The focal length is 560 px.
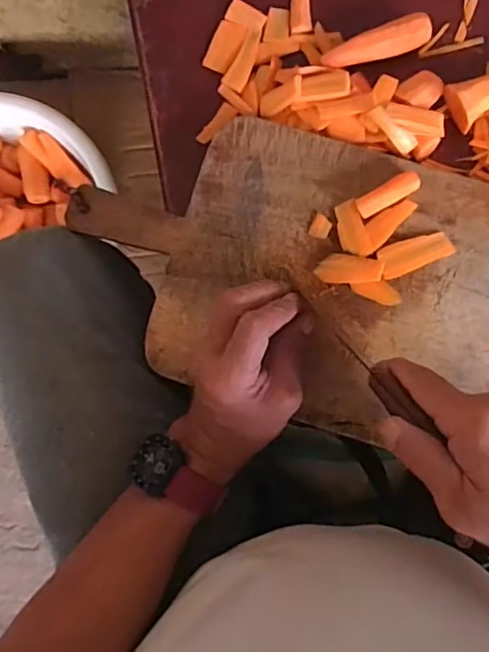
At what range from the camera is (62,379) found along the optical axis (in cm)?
45.8

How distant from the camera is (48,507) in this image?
1.538ft

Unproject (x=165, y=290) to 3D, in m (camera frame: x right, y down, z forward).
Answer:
(-0.064, -0.032, 0.476)

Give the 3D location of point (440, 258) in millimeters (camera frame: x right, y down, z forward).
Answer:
(163, -57, 446)

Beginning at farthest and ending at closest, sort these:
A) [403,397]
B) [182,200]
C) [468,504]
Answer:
[182,200], [403,397], [468,504]

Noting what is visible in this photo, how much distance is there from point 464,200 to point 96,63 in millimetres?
703

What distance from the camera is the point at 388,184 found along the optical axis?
0.445 metres

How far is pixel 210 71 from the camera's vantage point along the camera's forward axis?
498 mm

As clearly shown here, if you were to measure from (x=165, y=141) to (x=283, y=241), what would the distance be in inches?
5.83

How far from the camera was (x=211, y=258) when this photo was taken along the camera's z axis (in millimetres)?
473

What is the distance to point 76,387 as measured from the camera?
461mm

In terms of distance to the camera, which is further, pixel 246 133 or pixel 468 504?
pixel 246 133

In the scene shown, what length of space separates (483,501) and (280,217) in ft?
0.874

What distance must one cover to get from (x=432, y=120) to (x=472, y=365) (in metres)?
0.210

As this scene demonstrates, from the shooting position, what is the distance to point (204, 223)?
47.3 cm

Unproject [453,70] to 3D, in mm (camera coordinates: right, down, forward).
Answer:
(189, -232, 472)

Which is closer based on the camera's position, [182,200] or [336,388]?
[336,388]

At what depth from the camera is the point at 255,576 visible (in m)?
0.355

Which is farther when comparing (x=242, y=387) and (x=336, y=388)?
(x=336, y=388)

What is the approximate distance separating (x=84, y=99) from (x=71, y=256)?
0.586 m

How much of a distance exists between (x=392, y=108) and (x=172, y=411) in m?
0.314

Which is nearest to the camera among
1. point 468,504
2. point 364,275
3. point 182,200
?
point 468,504

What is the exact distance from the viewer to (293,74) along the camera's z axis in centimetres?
47.0
